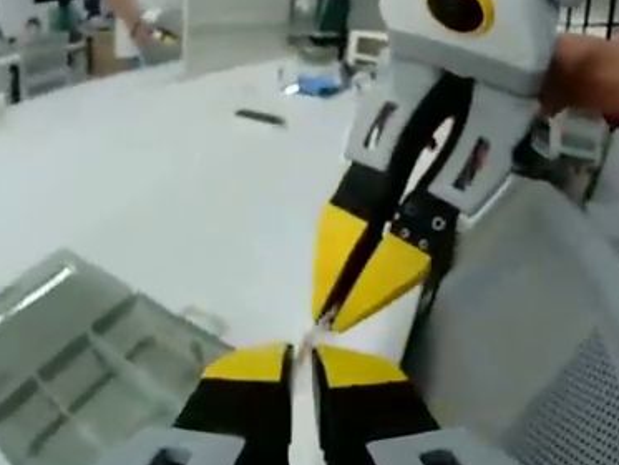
Of the point at [190, 404] and the point at [100, 248], the shallower in depth is the point at [190, 404].
Of the point at [138, 65] and the point at [90, 394], the shallower in depth is the point at [90, 394].
Of the point at [397, 244] and the point at [82, 85], the shallower in depth is the point at [397, 244].
In this image, the depth of the point at [42, 170] is roughly 17.9 inches.
